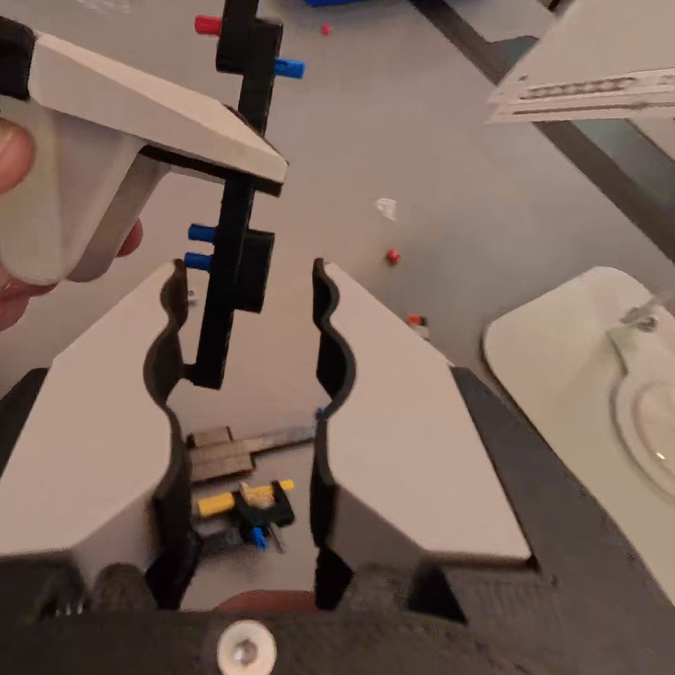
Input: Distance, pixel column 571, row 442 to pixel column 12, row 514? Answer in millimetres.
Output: 321
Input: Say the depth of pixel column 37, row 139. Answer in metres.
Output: 0.108
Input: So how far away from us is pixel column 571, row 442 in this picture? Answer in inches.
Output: 12.8
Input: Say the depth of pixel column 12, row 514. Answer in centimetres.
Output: 6.1
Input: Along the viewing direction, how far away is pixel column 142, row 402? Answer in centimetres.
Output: 8.0
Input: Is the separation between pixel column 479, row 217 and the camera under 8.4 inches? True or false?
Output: False
